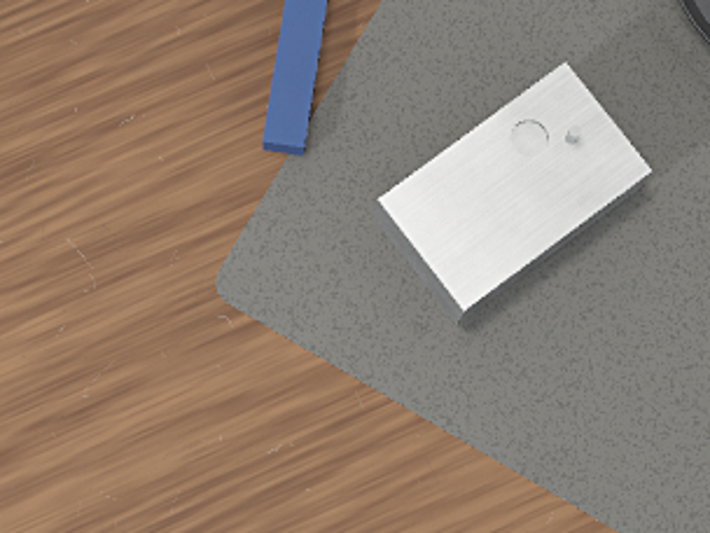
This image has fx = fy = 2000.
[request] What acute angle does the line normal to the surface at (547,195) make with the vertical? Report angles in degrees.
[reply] 0
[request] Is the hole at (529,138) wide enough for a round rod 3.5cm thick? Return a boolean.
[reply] False
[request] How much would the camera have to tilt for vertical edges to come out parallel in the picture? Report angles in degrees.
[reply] 79
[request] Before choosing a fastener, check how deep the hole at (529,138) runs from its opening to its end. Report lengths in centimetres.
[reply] 0.4
